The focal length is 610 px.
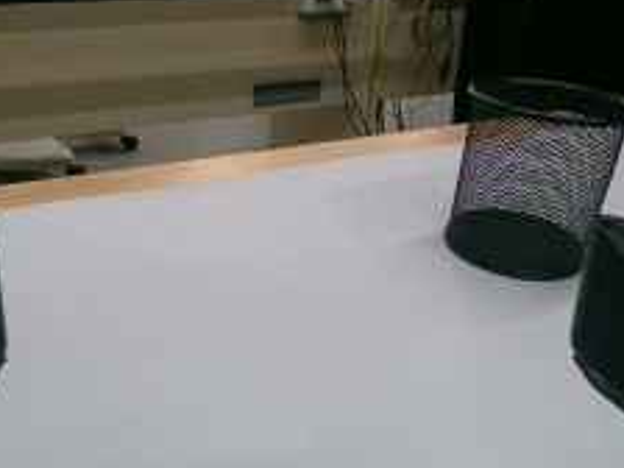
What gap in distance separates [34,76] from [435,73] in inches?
46.53

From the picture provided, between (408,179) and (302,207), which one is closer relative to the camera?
(302,207)

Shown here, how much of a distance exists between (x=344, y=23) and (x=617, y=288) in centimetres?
167.2

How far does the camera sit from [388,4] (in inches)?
66.98

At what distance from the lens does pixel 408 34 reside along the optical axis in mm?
1786

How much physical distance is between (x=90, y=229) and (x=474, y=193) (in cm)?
24.0

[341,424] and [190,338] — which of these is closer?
[341,424]

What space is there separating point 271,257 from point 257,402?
0.12 metres

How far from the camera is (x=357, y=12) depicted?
1.66m

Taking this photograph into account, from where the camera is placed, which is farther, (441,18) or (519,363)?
(441,18)

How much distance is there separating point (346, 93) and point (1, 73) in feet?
3.10

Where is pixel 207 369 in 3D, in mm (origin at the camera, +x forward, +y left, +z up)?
(273, 48, -61)

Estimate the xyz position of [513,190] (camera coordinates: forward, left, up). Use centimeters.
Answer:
(35.3, -11.0, 2.4)

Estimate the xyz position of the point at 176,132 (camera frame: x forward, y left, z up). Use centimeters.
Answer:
(242.0, 55.7, 41.8)

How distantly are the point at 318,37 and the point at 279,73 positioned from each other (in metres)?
0.14

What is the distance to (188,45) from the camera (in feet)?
4.79

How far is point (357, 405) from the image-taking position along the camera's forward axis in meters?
0.27

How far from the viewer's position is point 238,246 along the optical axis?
0.38 metres

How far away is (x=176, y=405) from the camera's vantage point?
251 millimetres

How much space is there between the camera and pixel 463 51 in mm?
1605

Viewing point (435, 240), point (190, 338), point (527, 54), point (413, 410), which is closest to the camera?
point (413, 410)

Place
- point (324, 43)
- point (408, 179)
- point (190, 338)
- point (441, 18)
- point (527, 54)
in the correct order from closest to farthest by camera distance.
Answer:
point (190, 338), point (408, 179), point (527, 54), point (324, 43), point (441, 18)

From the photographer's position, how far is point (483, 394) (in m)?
0.28
